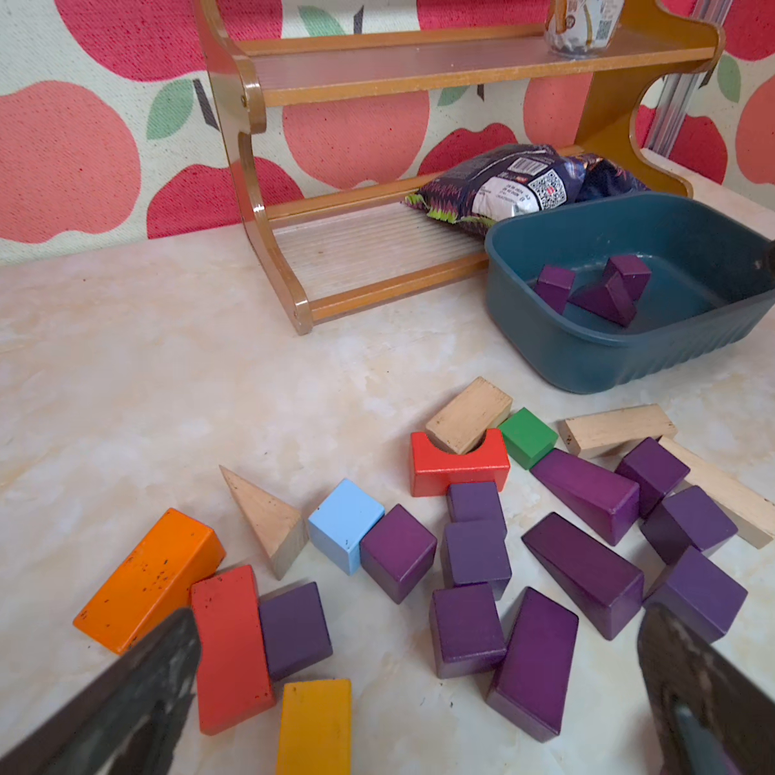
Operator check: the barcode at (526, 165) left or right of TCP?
Right
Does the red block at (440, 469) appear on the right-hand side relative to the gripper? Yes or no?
Yes
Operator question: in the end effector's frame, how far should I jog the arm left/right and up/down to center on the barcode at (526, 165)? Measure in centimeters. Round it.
11 centimeters right, 7 centimeters up
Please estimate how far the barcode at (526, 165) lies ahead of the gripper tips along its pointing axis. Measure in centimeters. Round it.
About 41 centimeters
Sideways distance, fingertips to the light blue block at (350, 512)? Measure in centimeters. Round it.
3 centimeters left
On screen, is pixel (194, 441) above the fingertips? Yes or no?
Yes
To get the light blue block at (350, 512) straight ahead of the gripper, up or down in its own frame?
Down
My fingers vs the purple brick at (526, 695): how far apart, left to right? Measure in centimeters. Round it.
5 centimeters right
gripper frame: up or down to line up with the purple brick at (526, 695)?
Down
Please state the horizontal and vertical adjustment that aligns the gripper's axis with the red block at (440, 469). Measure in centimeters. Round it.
2 centimeters right, 7 centimeters down
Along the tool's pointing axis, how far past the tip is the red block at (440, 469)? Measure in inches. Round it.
About 6 inches
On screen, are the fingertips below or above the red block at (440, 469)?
Below
